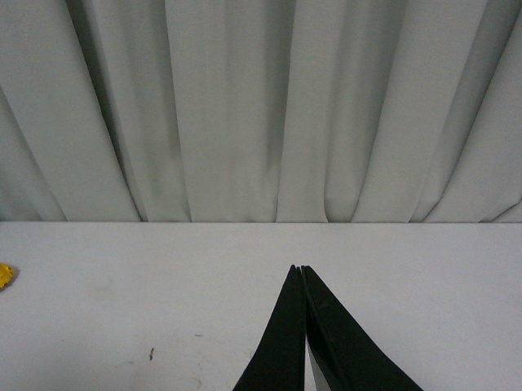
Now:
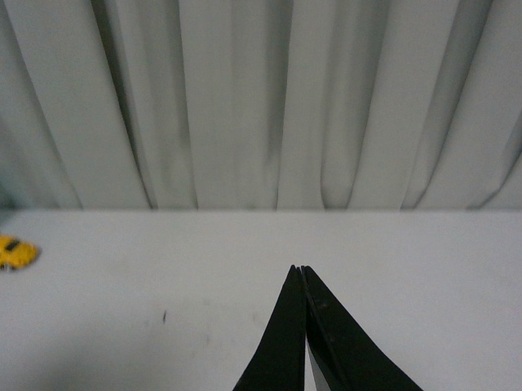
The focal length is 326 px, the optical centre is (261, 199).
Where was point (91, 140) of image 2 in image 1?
[72, 150]
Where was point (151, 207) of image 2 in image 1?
[141, 220]
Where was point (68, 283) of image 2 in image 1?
[45, 310]
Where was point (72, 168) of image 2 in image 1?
[53, 179]
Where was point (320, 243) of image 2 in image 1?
[324, 262]
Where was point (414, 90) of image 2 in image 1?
[431, 98]
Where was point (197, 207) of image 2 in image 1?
[190, 220]
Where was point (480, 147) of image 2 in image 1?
[501, 158]
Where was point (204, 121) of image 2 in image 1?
[196, 130]
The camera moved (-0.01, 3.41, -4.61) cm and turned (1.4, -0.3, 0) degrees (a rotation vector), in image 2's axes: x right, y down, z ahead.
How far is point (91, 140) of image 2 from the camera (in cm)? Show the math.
Same point in image 1: (72, 150)
Lens distortion: small
Without the rotation = (72, 150) rotated by (-1.4, 0.3, 0) degrees = (75, 158)
Disparity in y = 158 − 140 = 18 px
Pixels from centre = 158 − 199 = -41 px
Depth = (focal length × move down − pixels from centre × move ahead) ÷ disparity = (326 × 3.41 − (-41) × (-4.61)) ÷ 18 = (1111.66 − 189.01) ÷ 18 = 922.65 ÷ 18 = 51.3 cm
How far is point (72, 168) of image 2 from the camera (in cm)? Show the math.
Same point in image 1: (53, 179)
Lens distortion: small
Without the rotation = (53, 179) rotated by (-1.4, 0.3, 0) degrees = (56, 187)
Disparity in y = 187 − 168 = 19 px
Pixels from centre = 187 − 199 = -12 px
Depth = (focal length × move down − pixels from centre × move ahead) ÷ disparity = (326 × 3.41 − (-12) × (-4.61)) ÷ 19 = (1111.66 − 55.32) ÷ 19 = 1056.34 ÷ 19 = 55.6 cm
